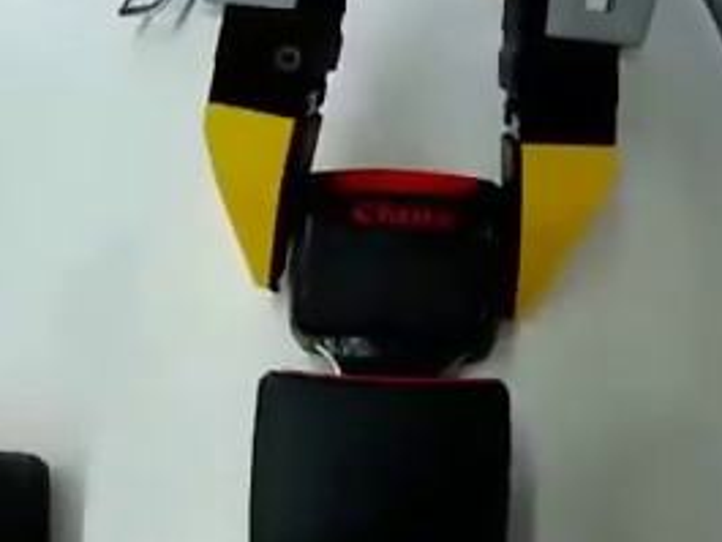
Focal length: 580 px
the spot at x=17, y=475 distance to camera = 119 millimeters
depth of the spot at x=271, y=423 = 105 millimeters
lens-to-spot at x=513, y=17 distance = 113 millimeters
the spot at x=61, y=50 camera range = 213 millimeters
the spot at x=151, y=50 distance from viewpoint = 204 millimeters
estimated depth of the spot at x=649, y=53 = 185 millimeters
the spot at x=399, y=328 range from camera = 125 millimeters
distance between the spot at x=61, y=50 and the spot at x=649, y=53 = 235 millimeters
